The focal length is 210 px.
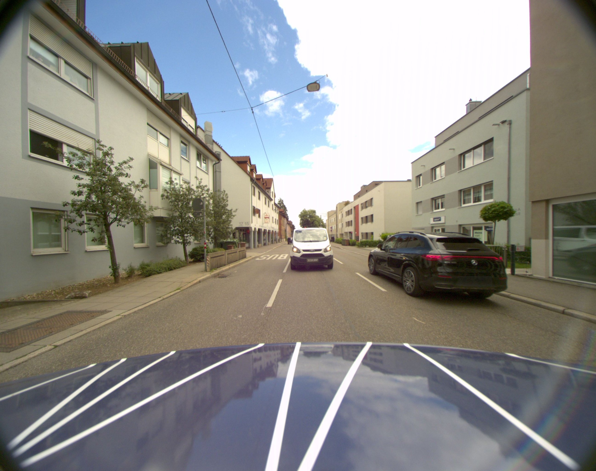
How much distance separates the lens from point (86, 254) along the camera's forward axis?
7665 millimetres

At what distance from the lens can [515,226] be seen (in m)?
11.9

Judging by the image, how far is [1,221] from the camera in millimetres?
5457

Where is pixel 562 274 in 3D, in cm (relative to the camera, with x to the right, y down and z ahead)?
(844, 119, 671)

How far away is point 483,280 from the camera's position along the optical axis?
141 inches

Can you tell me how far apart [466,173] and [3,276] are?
2305 cm

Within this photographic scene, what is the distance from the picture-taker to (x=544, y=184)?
21.9 feet

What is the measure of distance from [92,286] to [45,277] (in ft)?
4.17

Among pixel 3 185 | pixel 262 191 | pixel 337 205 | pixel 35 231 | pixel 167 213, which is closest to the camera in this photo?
pixel 3 185

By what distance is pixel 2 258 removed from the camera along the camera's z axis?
5.48 m

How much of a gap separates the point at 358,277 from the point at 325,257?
1676mm

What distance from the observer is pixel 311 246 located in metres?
9.63

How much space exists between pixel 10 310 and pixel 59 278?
5.09 ft

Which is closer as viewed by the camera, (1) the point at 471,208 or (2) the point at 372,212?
(1) the point at 471,208

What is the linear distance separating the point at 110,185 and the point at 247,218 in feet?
65.8

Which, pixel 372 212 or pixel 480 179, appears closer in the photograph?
pixel 480 179

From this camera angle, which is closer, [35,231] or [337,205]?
[35,231]

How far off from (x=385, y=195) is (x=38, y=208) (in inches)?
1256

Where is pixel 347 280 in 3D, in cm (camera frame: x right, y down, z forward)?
(180, 157, 780)

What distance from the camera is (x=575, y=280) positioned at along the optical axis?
22.1 feet

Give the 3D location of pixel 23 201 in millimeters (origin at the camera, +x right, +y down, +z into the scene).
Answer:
(-7775, -1023, 5908)

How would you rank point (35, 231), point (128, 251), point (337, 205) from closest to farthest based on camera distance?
point (35, 231), point (128, 251), point (337, 205)

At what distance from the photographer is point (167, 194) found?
11.1 m
